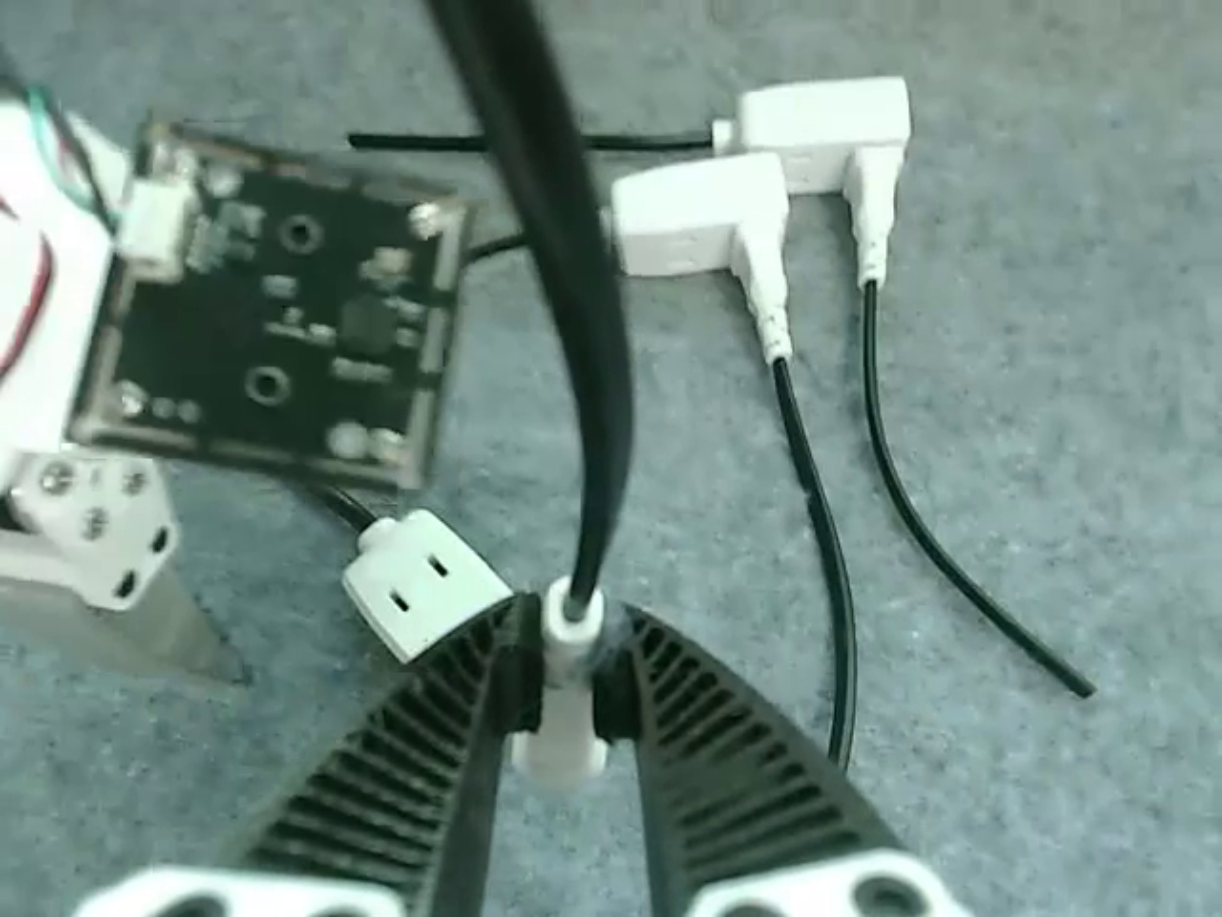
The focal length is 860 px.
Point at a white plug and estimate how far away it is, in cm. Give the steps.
Location: (417, 581)
Edges: (361, 613), (464, 544)
Span in the image = sqrt((464 - 361)**2 + (613 - 544)**2) = 124 px
True span ~ 2.8 cm
Depth = focal length * true span / span in the image = 860 * 2.8 / 124 = 19.4 cm
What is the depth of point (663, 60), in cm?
29.6
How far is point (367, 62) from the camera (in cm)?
30.4
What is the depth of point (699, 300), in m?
0.253
